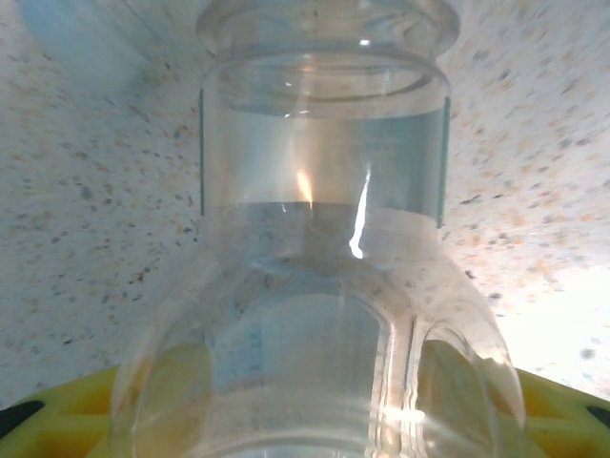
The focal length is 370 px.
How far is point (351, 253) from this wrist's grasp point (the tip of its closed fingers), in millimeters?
51

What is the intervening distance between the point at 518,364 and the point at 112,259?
6.03 inches

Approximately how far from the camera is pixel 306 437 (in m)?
0.070

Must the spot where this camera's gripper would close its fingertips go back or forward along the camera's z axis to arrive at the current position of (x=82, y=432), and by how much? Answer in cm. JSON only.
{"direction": "back", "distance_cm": 3.9}

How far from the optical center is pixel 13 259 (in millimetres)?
145

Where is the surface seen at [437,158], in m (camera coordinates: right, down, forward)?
(0.047, -0.025, 0.131)

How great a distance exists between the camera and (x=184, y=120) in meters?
0.139

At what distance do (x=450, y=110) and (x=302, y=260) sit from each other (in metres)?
0.075

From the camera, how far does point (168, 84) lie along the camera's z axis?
5.48 inches

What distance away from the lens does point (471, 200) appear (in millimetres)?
130

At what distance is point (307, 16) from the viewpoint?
134mm

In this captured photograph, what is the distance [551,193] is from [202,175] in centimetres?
12.4

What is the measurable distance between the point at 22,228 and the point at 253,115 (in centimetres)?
10.2

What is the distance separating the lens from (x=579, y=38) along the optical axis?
0.126 metres

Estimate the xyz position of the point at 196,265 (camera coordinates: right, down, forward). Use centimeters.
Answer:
(-4.0, 1.4, 13.8)

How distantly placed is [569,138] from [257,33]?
4.59 inches

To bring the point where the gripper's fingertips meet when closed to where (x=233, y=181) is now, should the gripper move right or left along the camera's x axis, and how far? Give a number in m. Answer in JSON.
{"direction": "left", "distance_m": 0.028}

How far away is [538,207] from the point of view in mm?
128

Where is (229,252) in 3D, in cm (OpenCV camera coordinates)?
(-2.8, 0.9, 13.6)

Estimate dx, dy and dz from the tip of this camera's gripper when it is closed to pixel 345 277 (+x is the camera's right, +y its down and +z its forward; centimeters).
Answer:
(1.3, -1.7, 3.9)

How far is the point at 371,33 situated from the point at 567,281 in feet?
0.364

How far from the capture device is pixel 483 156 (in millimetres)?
129
